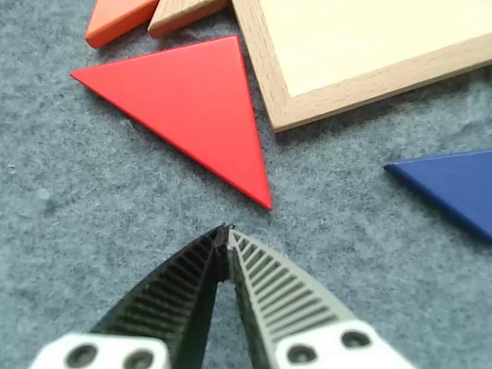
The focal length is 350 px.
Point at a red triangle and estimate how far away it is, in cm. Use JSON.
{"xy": [187, 92], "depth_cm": 13.0}
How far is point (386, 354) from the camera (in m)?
0.07
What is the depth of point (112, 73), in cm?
13.3
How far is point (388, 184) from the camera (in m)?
0.13
